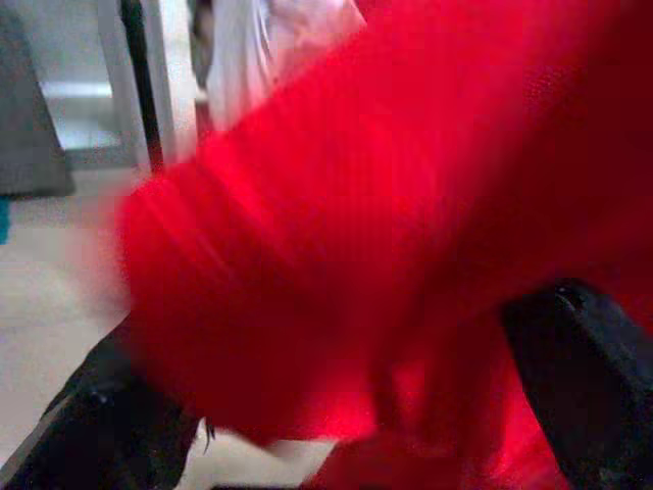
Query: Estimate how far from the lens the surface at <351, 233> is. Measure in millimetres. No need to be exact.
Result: roughly 62 millimetres
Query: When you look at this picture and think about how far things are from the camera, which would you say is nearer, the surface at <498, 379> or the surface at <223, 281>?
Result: the surface at <223, 281>
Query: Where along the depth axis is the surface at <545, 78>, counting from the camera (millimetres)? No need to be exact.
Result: roughly 62 millimetres
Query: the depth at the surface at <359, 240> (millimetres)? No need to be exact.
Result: roughly 62 millimetres
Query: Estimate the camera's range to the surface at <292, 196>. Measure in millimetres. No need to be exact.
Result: roughly 61 millimetres
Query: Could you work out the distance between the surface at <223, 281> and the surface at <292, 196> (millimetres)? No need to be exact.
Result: roughly 16 millimetres
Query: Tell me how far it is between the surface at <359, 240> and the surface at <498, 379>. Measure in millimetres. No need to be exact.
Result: roughly 52 millimetres
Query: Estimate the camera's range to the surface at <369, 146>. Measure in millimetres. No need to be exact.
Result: roughly 61 millimetres
